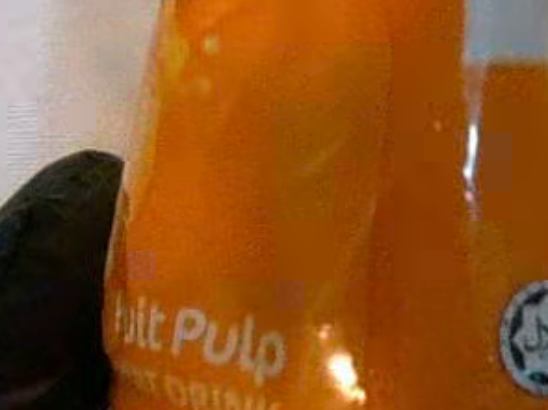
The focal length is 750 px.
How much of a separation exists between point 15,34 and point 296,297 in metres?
0.074

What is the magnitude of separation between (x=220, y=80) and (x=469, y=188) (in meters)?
0.024

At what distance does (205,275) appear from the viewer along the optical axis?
6.6 centimetres

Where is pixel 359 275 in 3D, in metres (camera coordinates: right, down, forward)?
(0.007, 0.006, 0.061)

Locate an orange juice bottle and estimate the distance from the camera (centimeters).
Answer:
[391, 149], 6.0 centimeters

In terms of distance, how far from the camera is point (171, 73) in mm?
72

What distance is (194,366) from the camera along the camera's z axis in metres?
0.067

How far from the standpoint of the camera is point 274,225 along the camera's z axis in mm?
63

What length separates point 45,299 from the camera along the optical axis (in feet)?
0.237

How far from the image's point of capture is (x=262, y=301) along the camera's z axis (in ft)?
0.208

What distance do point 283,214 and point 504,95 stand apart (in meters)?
0.021

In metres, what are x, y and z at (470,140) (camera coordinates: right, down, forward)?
(0.016, -0.005, 0.060)

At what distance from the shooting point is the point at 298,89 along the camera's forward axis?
63mm

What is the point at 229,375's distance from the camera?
0.065 metres
